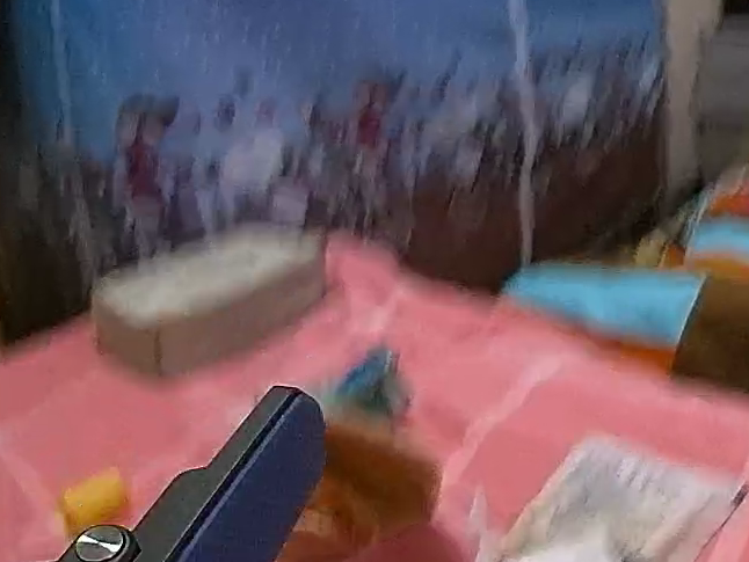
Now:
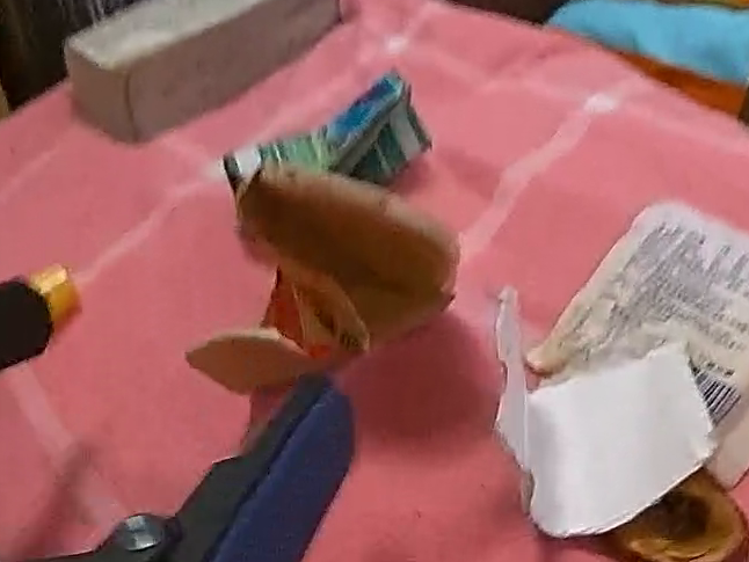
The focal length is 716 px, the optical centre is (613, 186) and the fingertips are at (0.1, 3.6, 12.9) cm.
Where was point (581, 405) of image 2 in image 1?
out of view
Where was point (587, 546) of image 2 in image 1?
out of view
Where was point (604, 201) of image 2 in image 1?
[547, 439]
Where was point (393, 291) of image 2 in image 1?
[393, 502]
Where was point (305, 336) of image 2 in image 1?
[329, 530]
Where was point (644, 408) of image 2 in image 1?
out of view
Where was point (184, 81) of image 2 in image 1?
[201, 339]
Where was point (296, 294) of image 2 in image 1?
[321, 501]
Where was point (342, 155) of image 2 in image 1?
[345, 408]
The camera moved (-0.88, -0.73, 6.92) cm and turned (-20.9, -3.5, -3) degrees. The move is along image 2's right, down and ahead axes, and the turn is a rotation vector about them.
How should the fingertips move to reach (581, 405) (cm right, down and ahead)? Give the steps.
Same point in image 1: out of view, so can't triangulate
Depth by eye: about 14.5 cm
Right of the camera: about -0.7 cm
Down from the camera: about 4.6 cm
Offset = (right, down, depth) - fingertips = (-0.7, 4.6, 14.5) - (0.1, 3.6, 12.9) = (-0.8, 1.0, 1.6) cm
Between the fingers? maybe
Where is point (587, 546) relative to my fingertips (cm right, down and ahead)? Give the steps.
Same point in image 1: out of view, so can't triangulate
Depth by eye: about 12.3 cm
Right of the camera: about -0.5 cm
Down from the camera: about 6.8 cm
Offset = (right, down, depth) - fingertips = (-0.5, 6.8, 12.3) - (0.1, 3.6, 12.9) = (-0.6, 3.2, -0.6) cm
Between the fingers? no
